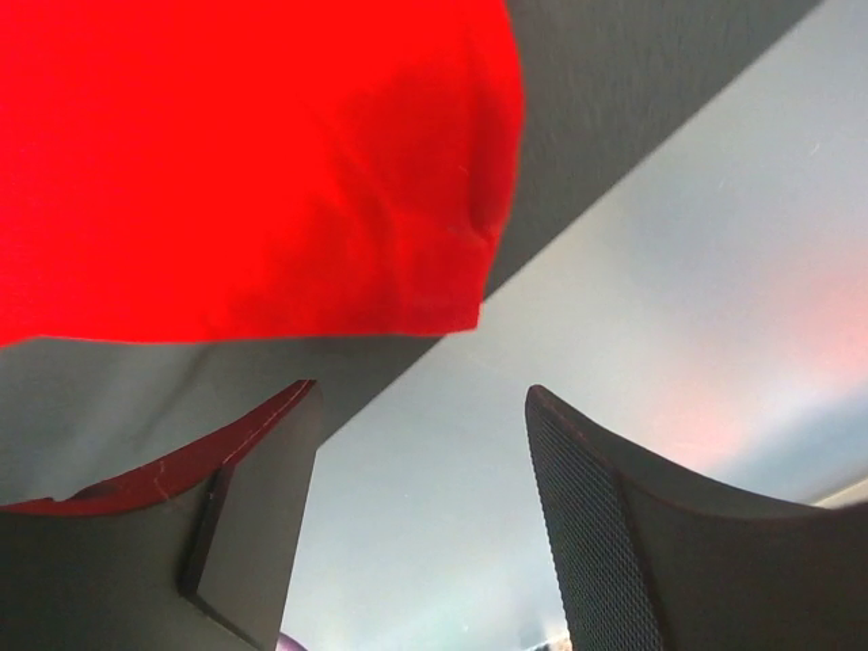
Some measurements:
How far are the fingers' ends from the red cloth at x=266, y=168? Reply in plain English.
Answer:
Distance is 0.072 metres.
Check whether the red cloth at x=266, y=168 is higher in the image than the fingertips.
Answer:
Yes.
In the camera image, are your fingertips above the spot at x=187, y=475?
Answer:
Yes.
